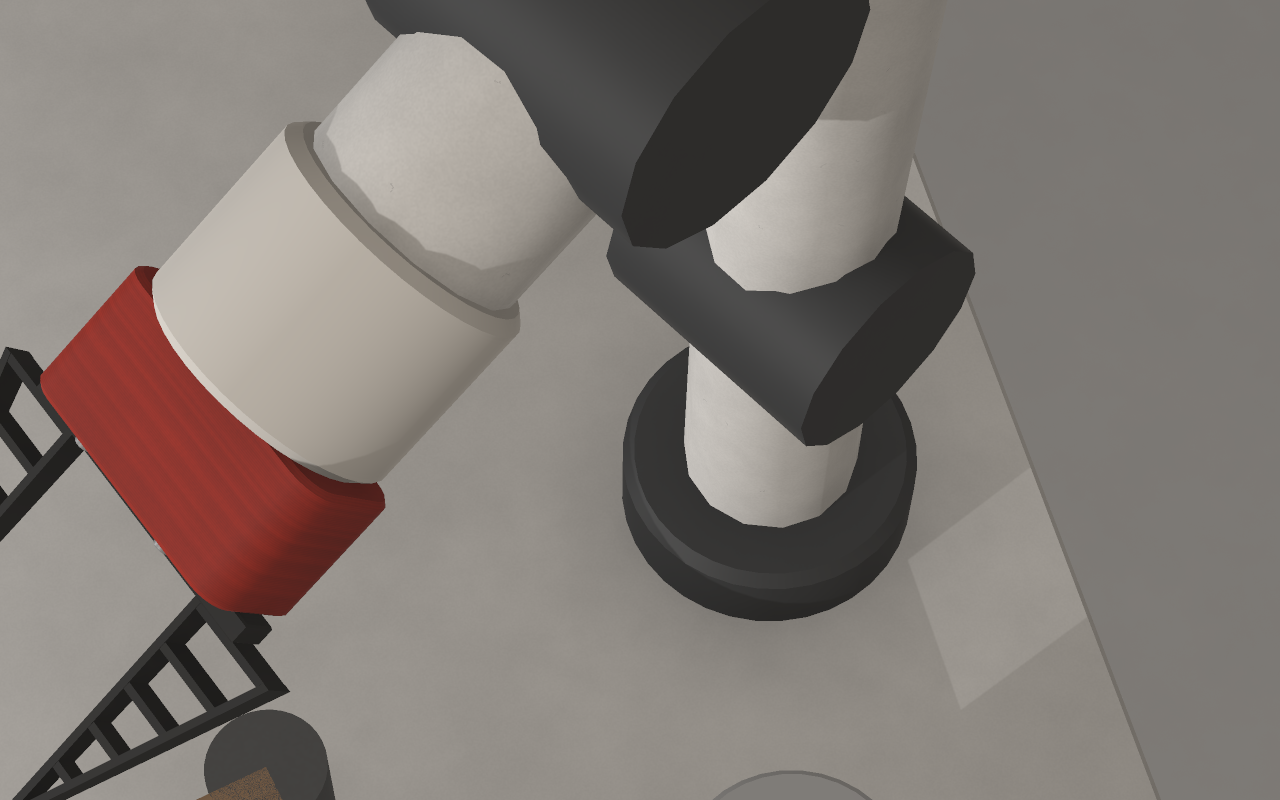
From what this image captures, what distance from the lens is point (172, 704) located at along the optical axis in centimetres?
111.3

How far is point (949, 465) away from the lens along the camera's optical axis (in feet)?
3.810

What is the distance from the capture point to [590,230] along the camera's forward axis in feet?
3.955

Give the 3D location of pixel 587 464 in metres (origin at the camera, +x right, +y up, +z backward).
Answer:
(-0.019, -0.023, -1.159)

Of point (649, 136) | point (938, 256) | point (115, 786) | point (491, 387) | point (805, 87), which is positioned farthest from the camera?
point (491, 387)

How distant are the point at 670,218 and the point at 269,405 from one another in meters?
0.099

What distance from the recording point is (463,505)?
115.1 cm

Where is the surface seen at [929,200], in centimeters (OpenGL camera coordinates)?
(10.9, 7.5, -121.4)

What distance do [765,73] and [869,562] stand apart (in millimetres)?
430

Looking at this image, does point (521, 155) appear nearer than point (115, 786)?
Yes

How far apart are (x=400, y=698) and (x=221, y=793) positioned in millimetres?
690

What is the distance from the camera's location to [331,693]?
3.662ft

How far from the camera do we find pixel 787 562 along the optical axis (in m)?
1.104

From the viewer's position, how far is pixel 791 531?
1109 millimetres

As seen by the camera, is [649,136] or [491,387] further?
[491,387]

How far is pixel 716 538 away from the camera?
1107mm

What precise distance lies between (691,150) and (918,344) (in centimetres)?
32.2

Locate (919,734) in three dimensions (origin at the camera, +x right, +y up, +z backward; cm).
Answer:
(9.7, -11.6, -111.2)

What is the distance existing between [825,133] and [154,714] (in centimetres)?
26.3

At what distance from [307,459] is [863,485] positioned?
1.374 feet

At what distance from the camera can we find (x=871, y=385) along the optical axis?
100.8 centimetres

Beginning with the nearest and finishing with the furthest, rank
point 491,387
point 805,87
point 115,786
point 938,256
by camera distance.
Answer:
point 805,87 → point 938,256 → point 115,786 → point 491,387

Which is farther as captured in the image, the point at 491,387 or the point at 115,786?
the point at 491,387
